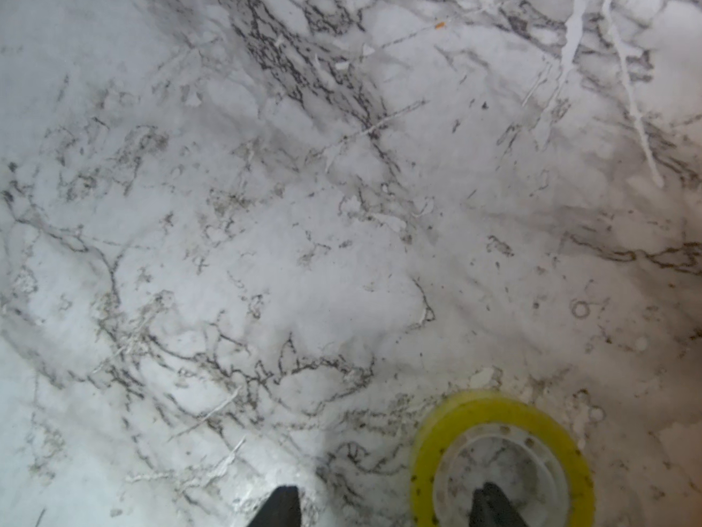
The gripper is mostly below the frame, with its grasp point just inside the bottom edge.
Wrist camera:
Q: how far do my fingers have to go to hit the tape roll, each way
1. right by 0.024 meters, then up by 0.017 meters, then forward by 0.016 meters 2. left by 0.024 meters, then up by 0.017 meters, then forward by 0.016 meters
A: 1
